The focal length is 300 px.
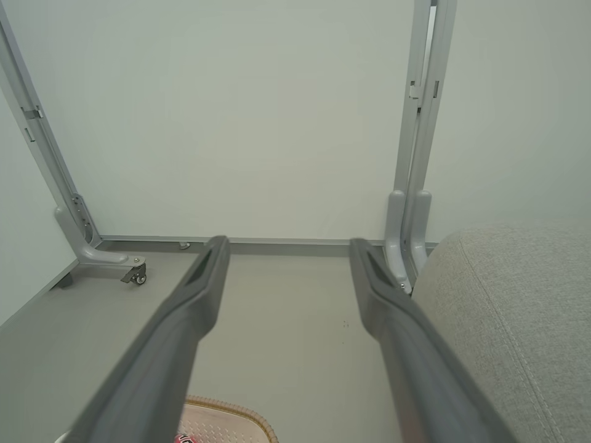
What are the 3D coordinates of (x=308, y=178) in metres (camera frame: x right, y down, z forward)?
(0.034, -0.114, 0.811)

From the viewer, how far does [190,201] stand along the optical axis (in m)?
0.881

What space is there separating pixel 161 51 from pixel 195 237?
20.52 inches

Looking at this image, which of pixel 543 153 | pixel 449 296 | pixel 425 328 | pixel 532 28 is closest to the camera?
pixel 425 328

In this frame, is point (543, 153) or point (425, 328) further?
point (543, 153)

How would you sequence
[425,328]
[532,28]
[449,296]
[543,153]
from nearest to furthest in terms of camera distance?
[425,328], [449,296], [532,28], [543,153]

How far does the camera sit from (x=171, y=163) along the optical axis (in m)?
0.825

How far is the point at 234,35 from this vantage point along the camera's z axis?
0.654 m

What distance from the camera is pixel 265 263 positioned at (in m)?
0.941

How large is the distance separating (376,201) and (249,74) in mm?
455

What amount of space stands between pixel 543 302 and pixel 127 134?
0.909 metres

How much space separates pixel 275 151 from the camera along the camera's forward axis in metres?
0.781

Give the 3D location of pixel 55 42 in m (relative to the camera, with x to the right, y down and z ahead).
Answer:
(-0.587, -0.439, 0.683)

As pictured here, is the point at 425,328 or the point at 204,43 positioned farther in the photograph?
the point at 204,43

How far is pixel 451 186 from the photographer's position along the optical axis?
0.780 meters

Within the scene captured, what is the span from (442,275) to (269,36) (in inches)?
23.13

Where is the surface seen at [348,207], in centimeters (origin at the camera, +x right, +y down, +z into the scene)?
(14.5, -4.0, 84.3)

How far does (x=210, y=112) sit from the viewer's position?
743 millimetres

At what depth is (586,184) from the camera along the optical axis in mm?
741

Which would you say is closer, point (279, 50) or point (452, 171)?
point (279, 50)

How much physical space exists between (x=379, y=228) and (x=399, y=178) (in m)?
0.155

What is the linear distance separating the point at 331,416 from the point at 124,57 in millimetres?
900

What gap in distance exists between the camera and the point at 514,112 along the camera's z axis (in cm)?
68.1
